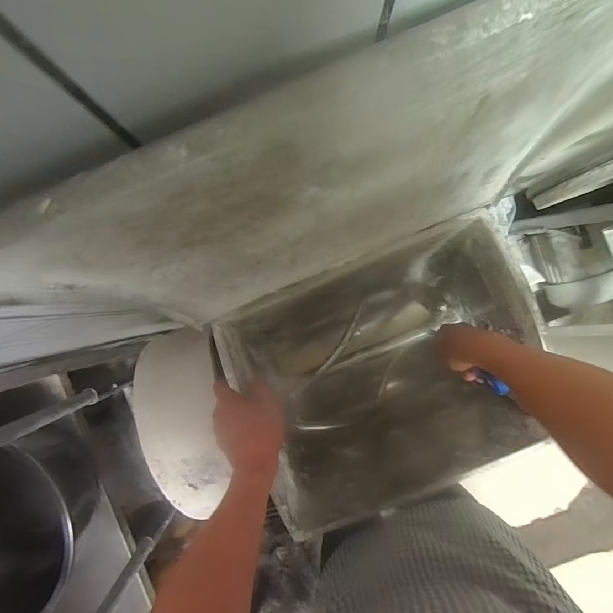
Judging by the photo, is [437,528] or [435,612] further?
[437,528]

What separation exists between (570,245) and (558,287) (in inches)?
5.21

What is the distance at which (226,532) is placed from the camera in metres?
0.303

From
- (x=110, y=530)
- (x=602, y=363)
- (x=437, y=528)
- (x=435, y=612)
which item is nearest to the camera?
(x=435, y=612)

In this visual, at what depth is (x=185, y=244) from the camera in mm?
232

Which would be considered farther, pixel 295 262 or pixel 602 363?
pixel 602 363

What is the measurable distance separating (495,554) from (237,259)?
0.514 m

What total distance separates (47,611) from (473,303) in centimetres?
78.6

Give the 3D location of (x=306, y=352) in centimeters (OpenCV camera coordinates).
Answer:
(0.1, 10.1, 74.6)

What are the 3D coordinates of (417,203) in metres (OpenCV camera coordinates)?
(0.118, -0.110, 0.358)

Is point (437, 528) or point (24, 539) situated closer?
point (437, 528)

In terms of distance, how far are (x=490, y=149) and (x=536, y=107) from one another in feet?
0.175

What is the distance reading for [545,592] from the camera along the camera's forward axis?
398mm

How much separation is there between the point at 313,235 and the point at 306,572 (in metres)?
0.832

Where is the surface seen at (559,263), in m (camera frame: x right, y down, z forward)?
(0.654, -0.111, 0.869)

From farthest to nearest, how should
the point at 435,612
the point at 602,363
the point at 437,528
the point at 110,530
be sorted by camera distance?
1. the point at 602,363
2. the point at 110,530
3. the point at 437,528
4. the point at 435,612

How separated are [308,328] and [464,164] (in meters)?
0.489

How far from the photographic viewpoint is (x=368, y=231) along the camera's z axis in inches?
14.78

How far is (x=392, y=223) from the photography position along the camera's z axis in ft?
1.257

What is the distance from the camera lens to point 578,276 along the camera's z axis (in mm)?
859

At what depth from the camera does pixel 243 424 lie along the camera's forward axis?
1.292 feet

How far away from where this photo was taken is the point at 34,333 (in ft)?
1.812

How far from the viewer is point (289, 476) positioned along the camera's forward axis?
49.5 cm
